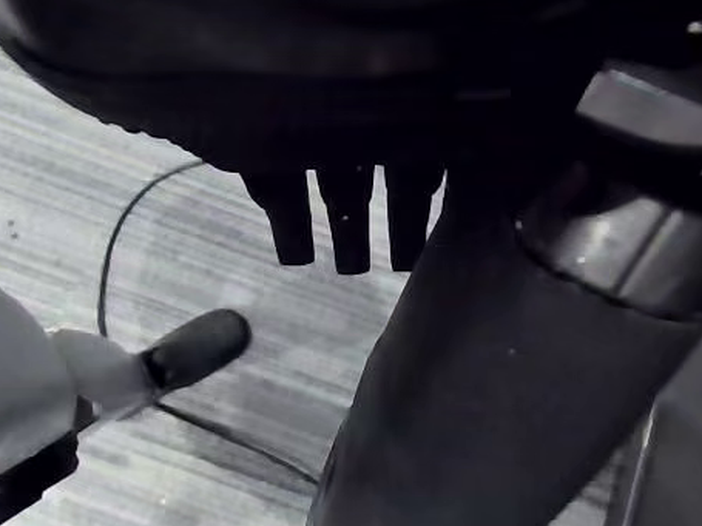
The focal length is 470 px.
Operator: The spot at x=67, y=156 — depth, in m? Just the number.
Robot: 0.64
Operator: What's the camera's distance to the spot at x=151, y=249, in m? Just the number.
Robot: 0.62
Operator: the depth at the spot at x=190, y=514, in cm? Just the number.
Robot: 58
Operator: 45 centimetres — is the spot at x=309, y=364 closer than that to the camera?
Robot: No.
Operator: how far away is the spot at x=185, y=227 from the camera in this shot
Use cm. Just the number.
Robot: 63
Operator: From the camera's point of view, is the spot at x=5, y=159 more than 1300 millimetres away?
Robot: No.
